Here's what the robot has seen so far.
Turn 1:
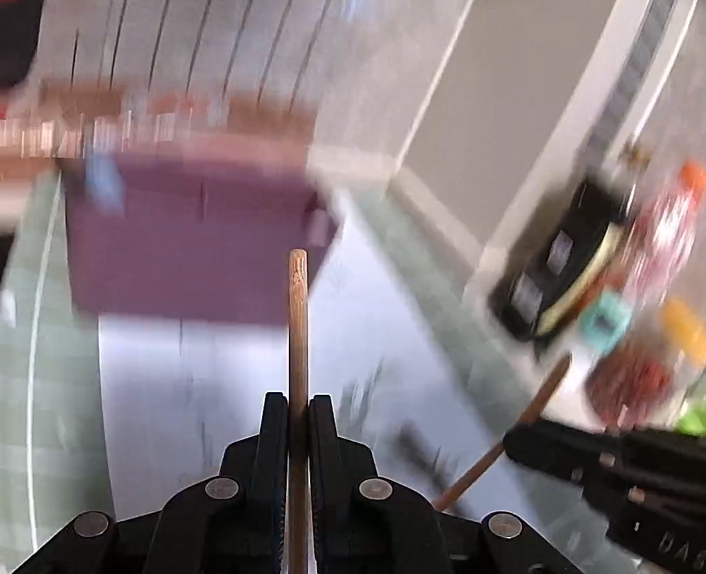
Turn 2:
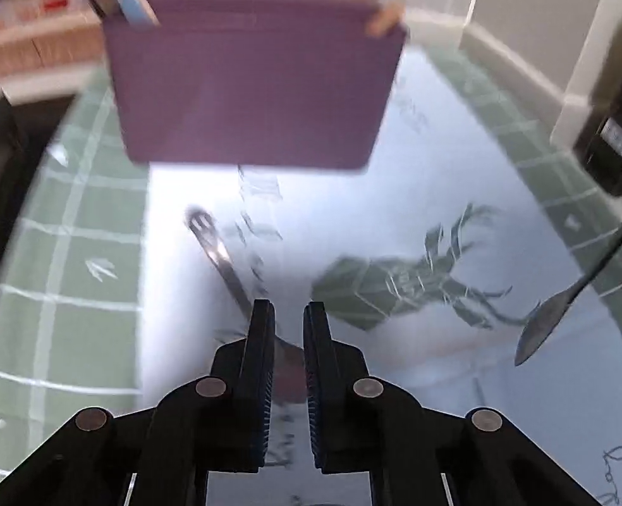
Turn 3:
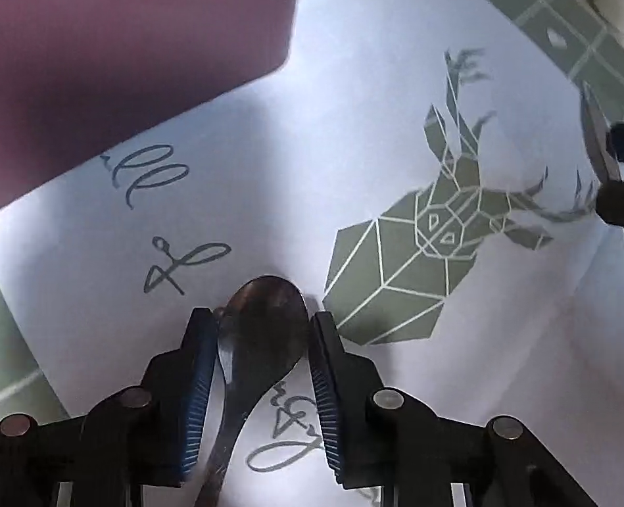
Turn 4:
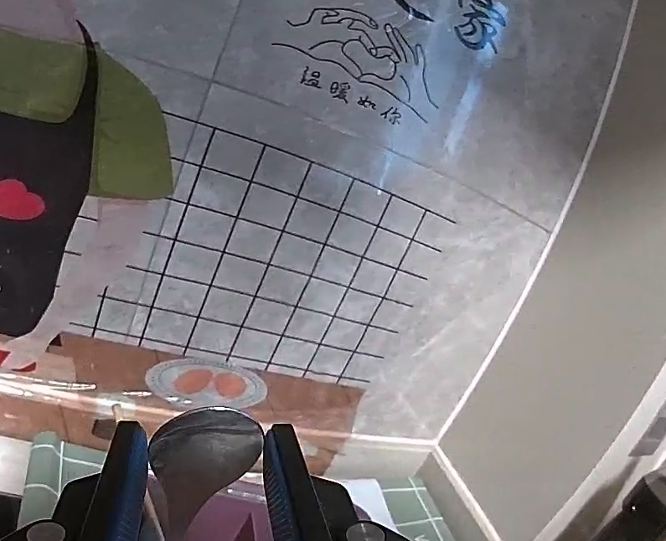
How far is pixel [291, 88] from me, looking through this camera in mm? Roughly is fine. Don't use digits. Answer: Three hundred sixty-nine millimetres
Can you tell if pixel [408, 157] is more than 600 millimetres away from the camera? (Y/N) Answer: N
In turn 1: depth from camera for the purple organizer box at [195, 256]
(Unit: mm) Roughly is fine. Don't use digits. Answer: Two hundred sixty-two millimetres
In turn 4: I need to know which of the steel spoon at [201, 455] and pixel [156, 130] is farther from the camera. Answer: Pixel [156, 130]
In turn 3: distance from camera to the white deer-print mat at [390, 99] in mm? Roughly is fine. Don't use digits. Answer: One hundred sixty-six millimetres
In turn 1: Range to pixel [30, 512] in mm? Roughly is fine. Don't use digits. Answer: One hundred fifty-one millimetres
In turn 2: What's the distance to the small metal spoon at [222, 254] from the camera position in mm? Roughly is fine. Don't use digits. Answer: Two hundred eighteen millimetres
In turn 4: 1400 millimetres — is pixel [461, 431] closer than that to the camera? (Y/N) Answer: Y
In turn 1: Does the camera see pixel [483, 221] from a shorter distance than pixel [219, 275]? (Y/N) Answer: N
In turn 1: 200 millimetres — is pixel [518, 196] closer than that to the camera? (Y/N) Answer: N
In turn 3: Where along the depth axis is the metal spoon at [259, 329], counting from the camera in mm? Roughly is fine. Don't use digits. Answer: One hundred twenty-two millimetres
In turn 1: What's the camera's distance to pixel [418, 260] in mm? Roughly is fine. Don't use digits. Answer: Four hundred eighty-eight millimetres
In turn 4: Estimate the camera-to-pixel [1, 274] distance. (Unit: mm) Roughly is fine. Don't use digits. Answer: Three hundred thirty-five millimetres
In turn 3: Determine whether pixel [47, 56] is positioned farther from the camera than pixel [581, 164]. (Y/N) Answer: N
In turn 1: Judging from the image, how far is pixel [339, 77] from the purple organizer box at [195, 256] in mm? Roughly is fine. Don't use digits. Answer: Three hundred seven millimetres
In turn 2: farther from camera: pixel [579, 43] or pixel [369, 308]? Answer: Pixel [579, 43]
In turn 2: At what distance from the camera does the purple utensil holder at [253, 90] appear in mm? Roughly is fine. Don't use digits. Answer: Two hundred eighteen millimetres
